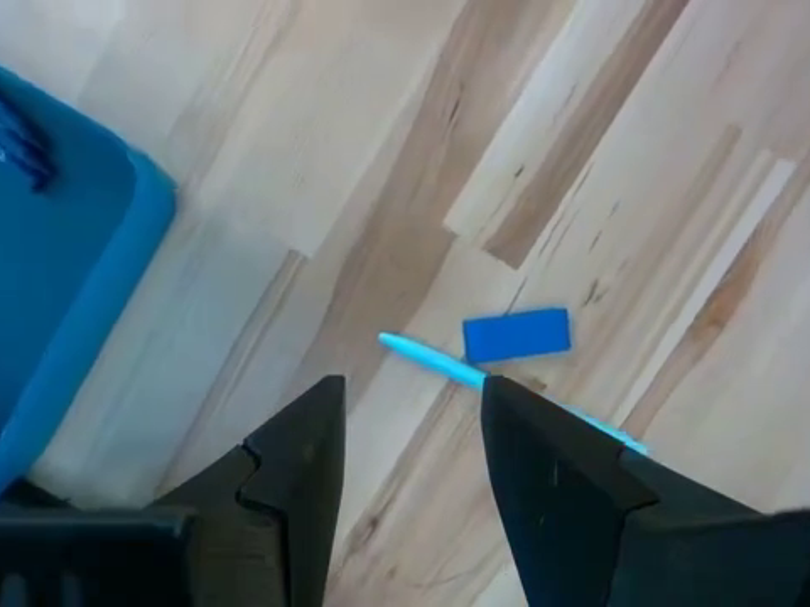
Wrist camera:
jaw tip to the small blue eraser distance (centimetres): 17.2
the light-blue pen from gripper fingertips (centimetres): 15.9
